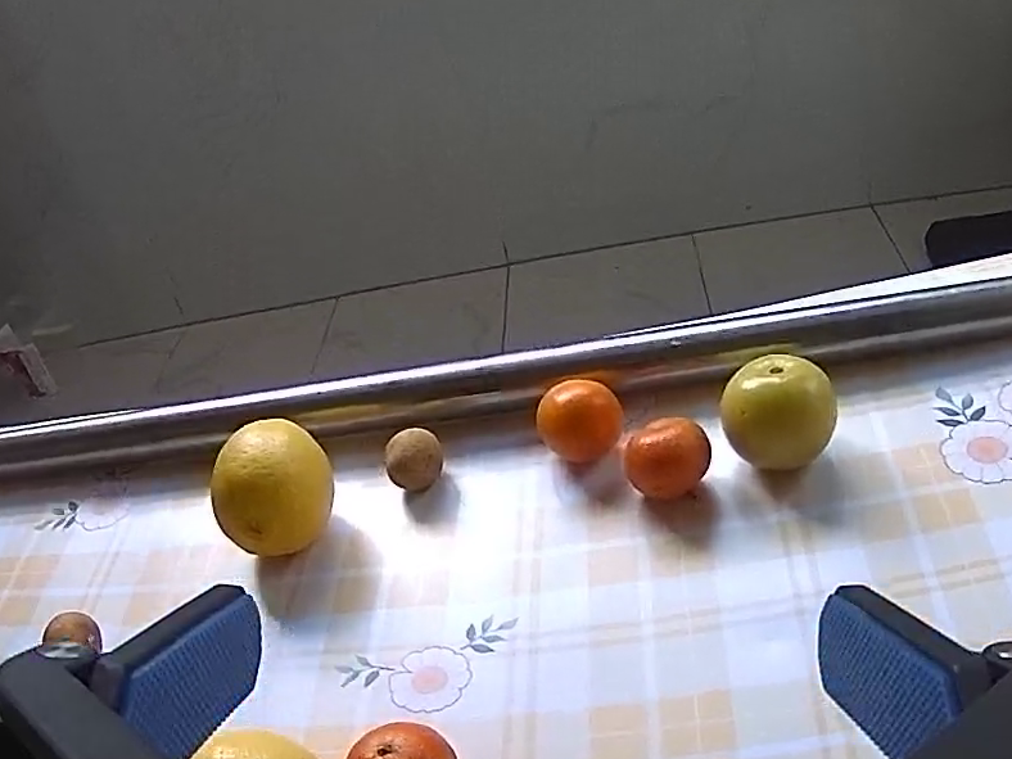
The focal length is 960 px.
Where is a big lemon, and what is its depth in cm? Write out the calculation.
Position in the image: (274, 483)
Edges: (260, 422), (284, 556)
Apparent size = sqrt((284 - 260)^2 + (556 - 422)^2) = 136 px
Real size: about 5.8 cm
Distance from the camera = focal length * real size / apparent size = 960 * 5.8 / 136 = 40.9 cm
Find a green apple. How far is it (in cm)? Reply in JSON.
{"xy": [778, 411], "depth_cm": 36.7}
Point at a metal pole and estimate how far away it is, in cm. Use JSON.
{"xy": [412, 397], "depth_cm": 45.6}
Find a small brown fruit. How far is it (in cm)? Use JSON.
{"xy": [412, 460], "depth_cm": 42.0}
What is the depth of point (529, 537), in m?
0.39
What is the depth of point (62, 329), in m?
1.65
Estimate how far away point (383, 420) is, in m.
0.46
